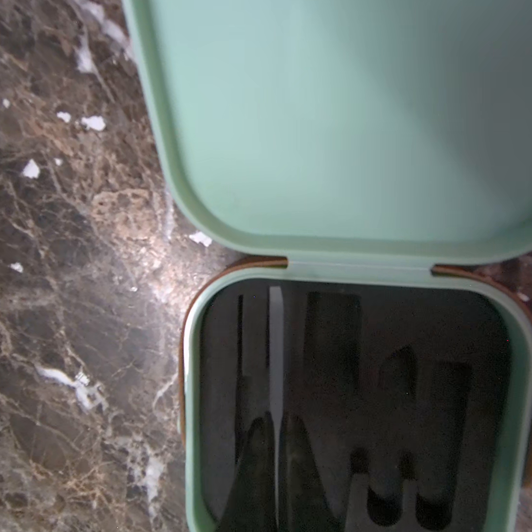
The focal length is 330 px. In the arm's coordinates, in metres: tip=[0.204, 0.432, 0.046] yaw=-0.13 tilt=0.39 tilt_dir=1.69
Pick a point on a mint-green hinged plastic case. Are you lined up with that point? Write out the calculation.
Mint-green hinged plastic case: at (523, 403)
Spot straight below the gripper: (280, 387)
Error right in the picture ≈ 0.083 m
Error up in the picture ≈ 0.000 m
Picture right, in the arm's axes = (cos(yaw), sin(yaw)) = (cos(-0.13), sin(-0.13)) = (0.992, -0.130)
Picture up, in the arm's axes = (-sin(yaw), cos(yaw)) = (0.130, 0.992)
Move = error right · picture right + error up · picture up = 0.083 · (0.992, -0.130) + 0.000 · (0.130, 0.992) = (0.082, -0.011) m
Goal = tip + move = (0.204, 0.432) + (0.082, -0.011) = (0.286, 0.421) m
Length of the move = √(0.082² + (-0.011)²) = 0.083 m
Lined up (within 0.02 m)? 0.083 ≥ 0.02, so no
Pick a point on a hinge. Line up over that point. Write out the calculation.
Hinge: at (359, 266)
Spot straight below the gripper: (280, 387)
Error right in the picture ≈ 0.027 m
Error up in the picture ≈ 0.043 m
Picture right, in the arm's axes = (cos(yaw), sin(yaw)) = (cos(-0.13), sin(-0.13)) = (0.992, -0.130)
Picture up, in the arm's axes = (-sin(yaw), cos(yaw)) = (0.130, 0.992)
Move = error right · picture right + error up · picture up = 0.027 · (0.992, -0.130) + 0.043 · (0.130, 0.992) = (0.032, 0.039) m
Goal = tip + move = (0.204, 0.432) + (0.032, 0.039) = (0.236, 0.471) m
Length of the move = √(0.032² + 0.039²) = 0.050 m
Lined up to begin with (within 0.02 m)? 0.050 ≥ 0.02, so no
